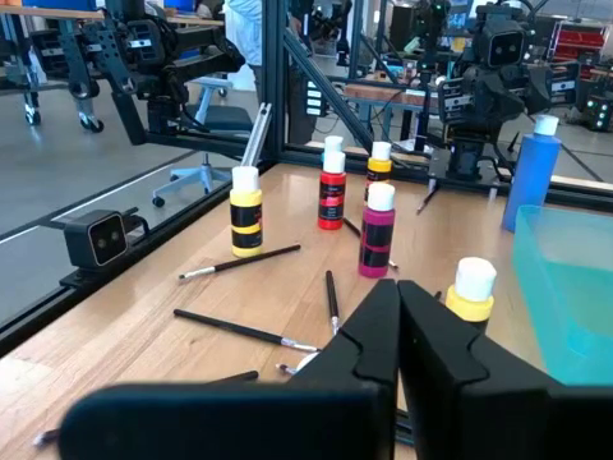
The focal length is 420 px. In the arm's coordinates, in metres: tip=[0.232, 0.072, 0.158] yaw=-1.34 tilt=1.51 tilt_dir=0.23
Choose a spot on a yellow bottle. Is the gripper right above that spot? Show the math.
Yellow bottle: at (473, 288)
Spot straight below the gripper: below the image
Offset right in the image ≈ 0.074 m
Offset up in the image ≈ 0.157 m
Image right, in the arm's axes = (cos(yaw), sin(yaw)) = (cos(-1.34), sin(-1.34)) = (0.229, -0.973)
Image up, in the arm's axes = (-sin(yaw), cos(yaw)) = (0.973, 0.229)
Move = offset right × image right + offset up × image up = 0.074 × (0.229, -0.973) + 0.157 × (0.973, 0.229) = (0.170, -0.036) m
New position = tip + move = (0.232, 0.072) + (0.170, -0.036) = (0.402, 0.036) m
Length of the move = √(0.170² + (-0.036)²) = 0.174 m
Lined up (within 0.02 m)? 0.174 ≥ 0.02, so no
